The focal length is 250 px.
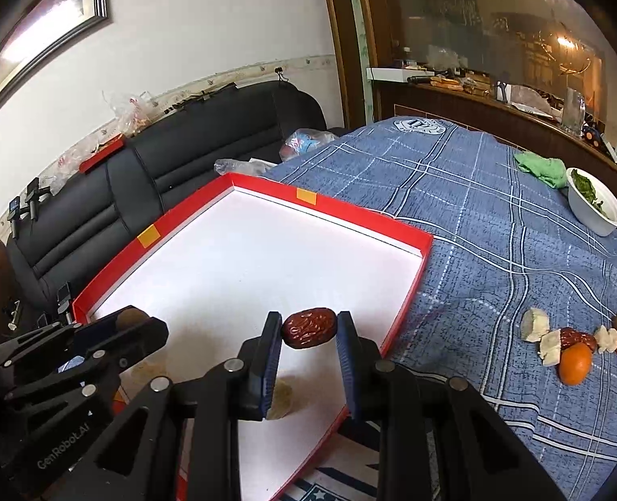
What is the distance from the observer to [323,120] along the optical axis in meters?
1.111

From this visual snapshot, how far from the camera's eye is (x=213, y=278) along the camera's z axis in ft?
0.652

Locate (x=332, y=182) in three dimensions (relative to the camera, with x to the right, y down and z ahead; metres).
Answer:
(0.030, -0.088, 0.309)

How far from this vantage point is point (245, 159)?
928 mm

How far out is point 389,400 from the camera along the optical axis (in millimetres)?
59

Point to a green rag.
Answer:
(541,168)

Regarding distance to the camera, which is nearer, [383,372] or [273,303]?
[383,372]

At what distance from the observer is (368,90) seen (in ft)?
3.457

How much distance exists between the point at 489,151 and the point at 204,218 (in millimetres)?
498

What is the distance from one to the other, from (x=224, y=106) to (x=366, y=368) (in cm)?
107.6

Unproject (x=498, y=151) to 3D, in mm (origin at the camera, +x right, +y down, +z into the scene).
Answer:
(372, -197, 349)

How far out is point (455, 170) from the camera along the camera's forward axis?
305 mm

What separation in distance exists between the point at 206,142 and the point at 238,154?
142 mm

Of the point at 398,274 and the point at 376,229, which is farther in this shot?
the point at 376,229

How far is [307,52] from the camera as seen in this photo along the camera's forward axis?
104.1 centimetres

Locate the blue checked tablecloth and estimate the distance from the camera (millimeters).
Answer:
[471,194], 255 millimeters

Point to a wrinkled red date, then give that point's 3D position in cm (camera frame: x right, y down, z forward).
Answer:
[309, 333], at (0.0, 3.6, 10.3)

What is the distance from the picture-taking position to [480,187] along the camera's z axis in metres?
0.266

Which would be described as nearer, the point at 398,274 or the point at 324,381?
the point at 324,381

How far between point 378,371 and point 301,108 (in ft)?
3.766
